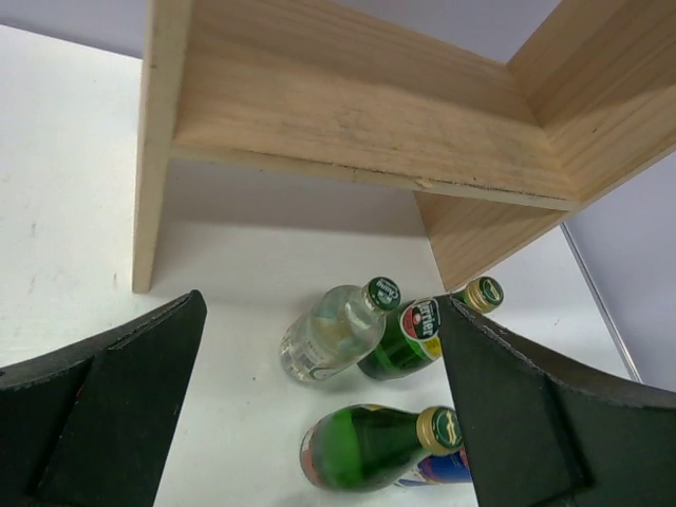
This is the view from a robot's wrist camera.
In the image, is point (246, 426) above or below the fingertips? Below
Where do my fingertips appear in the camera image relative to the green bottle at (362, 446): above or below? Above
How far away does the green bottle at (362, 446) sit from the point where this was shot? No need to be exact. 300 mm
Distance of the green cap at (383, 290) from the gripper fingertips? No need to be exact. 159 mm
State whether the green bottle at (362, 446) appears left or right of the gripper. Right
